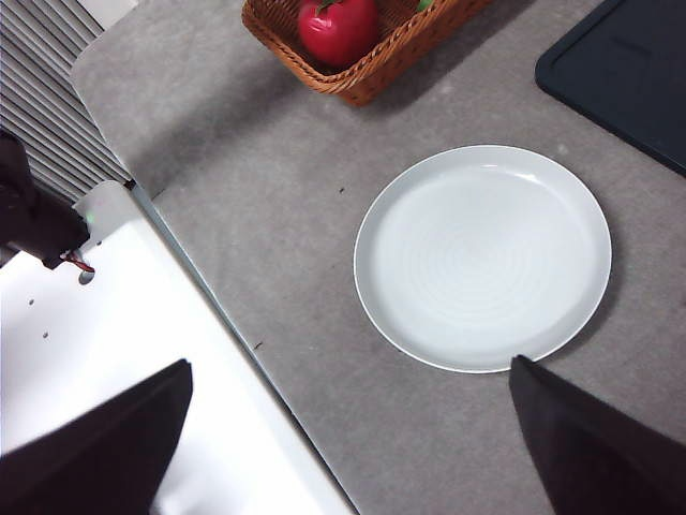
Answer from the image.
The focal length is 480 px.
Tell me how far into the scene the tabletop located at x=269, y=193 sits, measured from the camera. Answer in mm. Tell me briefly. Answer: Approximately 476 mm.
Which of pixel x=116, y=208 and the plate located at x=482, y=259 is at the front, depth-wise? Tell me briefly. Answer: Closer: the plate located at x=482, y=259
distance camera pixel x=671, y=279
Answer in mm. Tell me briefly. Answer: The camera is 328 mm from pixel x=671, y=279.
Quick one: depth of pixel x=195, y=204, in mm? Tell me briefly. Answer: Its depth is about 503 mm.
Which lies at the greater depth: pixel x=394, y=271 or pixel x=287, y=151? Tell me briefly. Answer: I think pixel x=287, y=151.
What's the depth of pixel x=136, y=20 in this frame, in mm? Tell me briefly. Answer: The depth is 687 mm.
